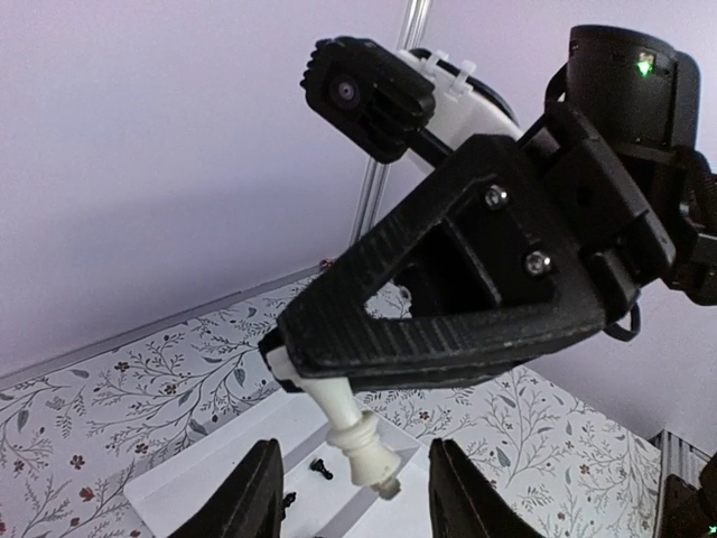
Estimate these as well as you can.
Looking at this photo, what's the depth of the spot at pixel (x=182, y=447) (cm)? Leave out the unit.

34.3

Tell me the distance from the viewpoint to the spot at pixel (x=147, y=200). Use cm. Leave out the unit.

42.5

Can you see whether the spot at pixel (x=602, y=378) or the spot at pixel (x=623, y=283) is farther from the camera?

spot at pixel (x=602, y=378)

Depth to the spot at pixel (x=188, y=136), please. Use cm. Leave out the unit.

43.0

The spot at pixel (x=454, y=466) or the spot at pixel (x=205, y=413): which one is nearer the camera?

spot at pixel (x=454, y=466)

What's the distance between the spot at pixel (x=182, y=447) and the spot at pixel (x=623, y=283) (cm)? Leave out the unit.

40.9

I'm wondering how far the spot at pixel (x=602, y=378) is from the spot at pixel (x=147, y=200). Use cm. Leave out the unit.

76.9

